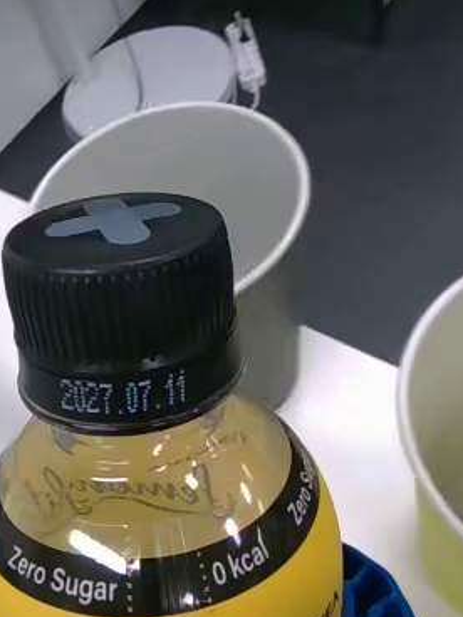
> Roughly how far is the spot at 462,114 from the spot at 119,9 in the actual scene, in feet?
4.1 feet
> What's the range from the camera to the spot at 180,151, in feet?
1.8 feet
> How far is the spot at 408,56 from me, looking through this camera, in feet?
6.6 feet
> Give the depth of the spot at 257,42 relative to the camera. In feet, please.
7.2 feet
